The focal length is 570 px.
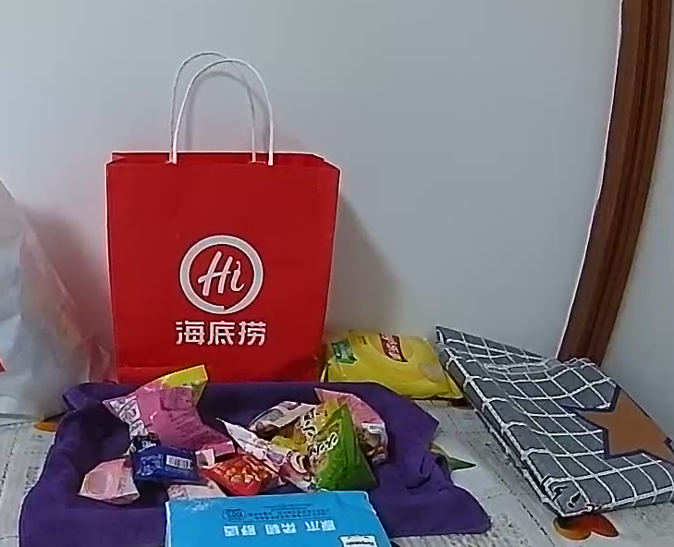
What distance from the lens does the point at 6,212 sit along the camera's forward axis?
47.6 centimetres

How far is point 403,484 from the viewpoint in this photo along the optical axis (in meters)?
0.50

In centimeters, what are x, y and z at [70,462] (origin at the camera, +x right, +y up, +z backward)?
(-22.2, -15.2, -41.8)

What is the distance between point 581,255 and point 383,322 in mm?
344

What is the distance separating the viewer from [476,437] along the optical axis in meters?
0.62

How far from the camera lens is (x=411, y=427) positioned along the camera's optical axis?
574mm

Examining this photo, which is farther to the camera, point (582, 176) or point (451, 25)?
point (582, 176)

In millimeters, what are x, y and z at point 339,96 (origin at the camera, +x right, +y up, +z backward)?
(10, 212, -656)

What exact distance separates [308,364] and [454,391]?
0.650 feet

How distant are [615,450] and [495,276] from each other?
0.30 m

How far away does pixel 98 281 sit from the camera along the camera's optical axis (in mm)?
637

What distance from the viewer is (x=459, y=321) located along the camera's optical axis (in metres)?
0.81

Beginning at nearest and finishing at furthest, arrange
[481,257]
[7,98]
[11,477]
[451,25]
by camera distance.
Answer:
[11,477] → [7,98] → [451,25] → [481,257]

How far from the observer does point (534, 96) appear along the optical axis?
0.73 m

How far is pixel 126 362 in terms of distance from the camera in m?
0.57

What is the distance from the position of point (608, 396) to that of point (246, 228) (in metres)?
0.53

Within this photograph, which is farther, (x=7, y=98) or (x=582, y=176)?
(x=582, y=176)
